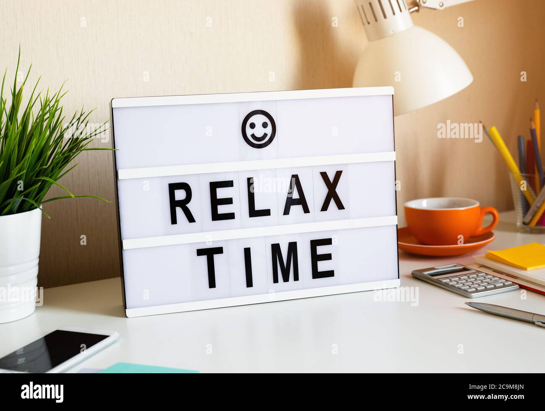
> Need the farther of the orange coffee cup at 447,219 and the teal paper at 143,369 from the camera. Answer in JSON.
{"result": "orange coffee cup"}
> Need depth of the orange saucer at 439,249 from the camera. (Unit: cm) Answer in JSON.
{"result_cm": 107.1}
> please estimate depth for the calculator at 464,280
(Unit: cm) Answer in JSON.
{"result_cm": 97.2}
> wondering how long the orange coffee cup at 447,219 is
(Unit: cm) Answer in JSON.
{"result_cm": 12.6}
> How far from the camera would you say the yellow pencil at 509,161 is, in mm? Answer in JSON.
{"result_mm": 1208}
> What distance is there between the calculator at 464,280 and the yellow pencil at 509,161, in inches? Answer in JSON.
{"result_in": 12.3}
